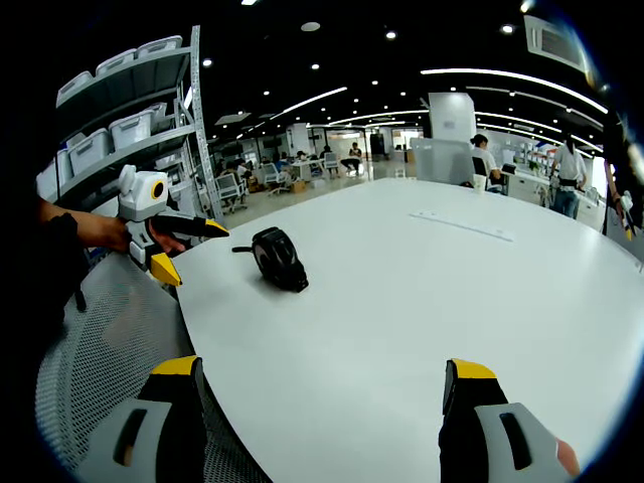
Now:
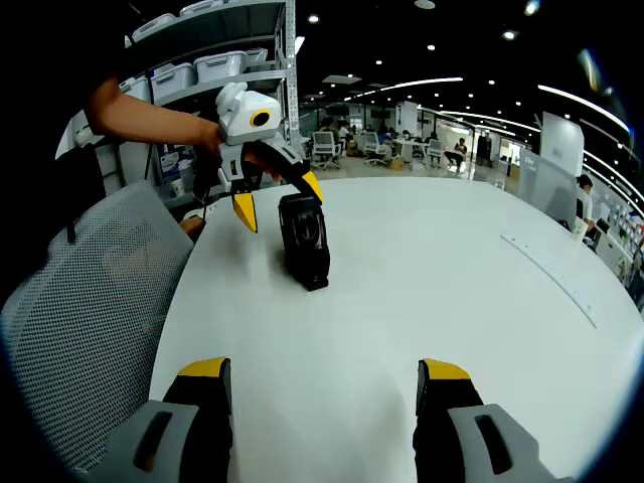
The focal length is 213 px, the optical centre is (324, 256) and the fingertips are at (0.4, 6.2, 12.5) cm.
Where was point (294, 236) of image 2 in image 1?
[277, 258]
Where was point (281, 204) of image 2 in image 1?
[256, 240]
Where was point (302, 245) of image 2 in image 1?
[284, 261]
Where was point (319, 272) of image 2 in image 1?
[299, 278]
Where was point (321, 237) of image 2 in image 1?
[294, 254]
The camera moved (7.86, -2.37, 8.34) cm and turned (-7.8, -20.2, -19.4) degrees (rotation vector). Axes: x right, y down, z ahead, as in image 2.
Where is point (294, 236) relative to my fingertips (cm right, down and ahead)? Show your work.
Match in image 1: (277, 258)
Lens distortion: small
Corrected for the turn = (277, 258) rotated by (7.8, 20.2, 19.4) degrees = (359, 226)
Shift in x = 359 - 294 = 65 px
Pixels from centre = 359 - 324 = 35 px
Depth = (focal length * move right - pixels from centre * move ahead) / shift = (213 * 7.86 - 35 * 8.34) / 65 = (1674.18 - 291.9) / 65 = 1382.28 / 65 = 21.3 cm
Right of the camera = (x - centre x) * depth / focal length = (294 - 324) * 21.3 / 213 = -3.0 cm
Down from the camera = (y - centre y) * depth / focal length = (236 - 256) * 21.3 / 213 = -2.0 cm
From the fingertips = (right, down, depth) - fingertips = (-3.0, -2.0, 21.3) - (0.4, 6.2, 12.5) = (-3.4, -8.2, 8.8) cm
Between the fingers? no
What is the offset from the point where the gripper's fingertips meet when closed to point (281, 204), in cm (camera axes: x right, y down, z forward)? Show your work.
Match in image 1: (256, 240)
Lens distortion: small
Corrected for the turn = (256, 240) rotated by (7.8, 20.2, 19.4) degrees = (345, 203)
Shift in x = 345 - 281 = 64 px
Pixels from centre = 345 - 324 = 21 px
Depth = (focal length * move right - pixels from centre * move ahead) / shift = (213 * 7.86 - 21 * 8.34) / 64 = (1674.18 - 175.14) / 64 = 1499.04 / 64 = 23.4 cm
Right of the camera ~ -4.9 cm
Down from the camera ~ -5.9 cm
From the fingertips = (right, down, depth) - fingertips = (-4.9, -5.9, 23.4) - (0.4, 6.2, 12.5) = (-5.3, -12.1, 10.9) cm
Between the fingers? no
